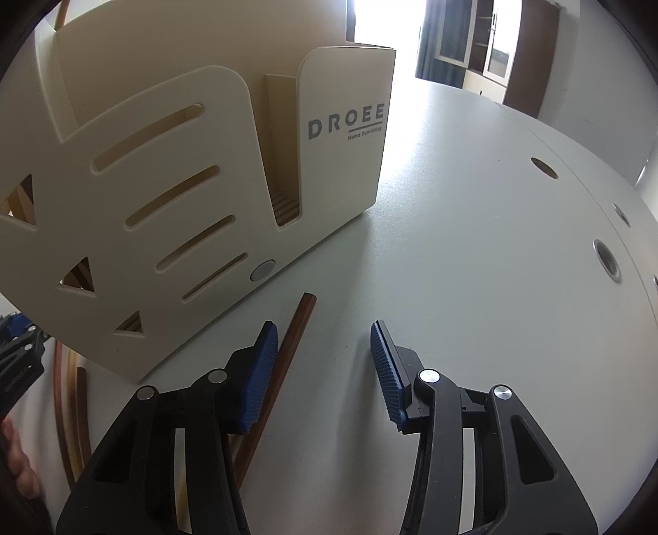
Input: Find a cream slotted utensil holder and give the pixel.
Output: [185, 185]
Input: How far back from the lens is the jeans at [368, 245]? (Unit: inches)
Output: Not visible.
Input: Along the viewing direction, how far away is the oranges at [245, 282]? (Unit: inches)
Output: Not in frame.
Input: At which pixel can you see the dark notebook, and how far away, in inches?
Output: Not visible.
